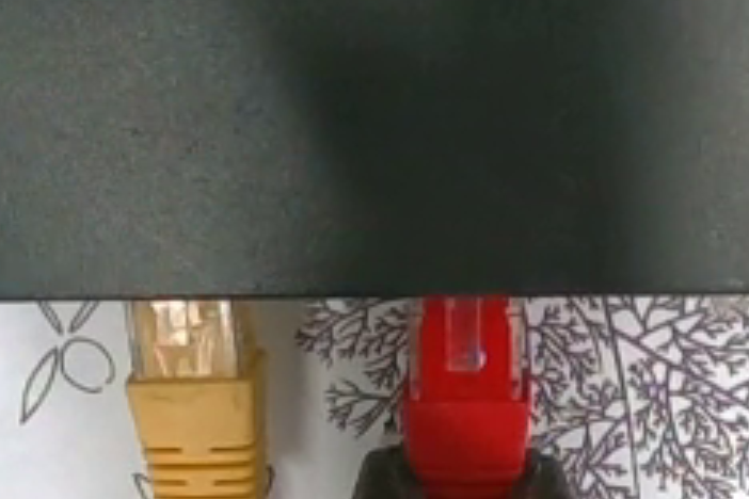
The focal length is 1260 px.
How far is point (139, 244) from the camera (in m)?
0.11
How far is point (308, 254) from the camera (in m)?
0.11
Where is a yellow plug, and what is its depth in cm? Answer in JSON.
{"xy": [200, 363], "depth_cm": 13.2}
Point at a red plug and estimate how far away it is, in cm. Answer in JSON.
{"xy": [468, 379], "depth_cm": 12.7}
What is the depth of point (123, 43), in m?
0.11
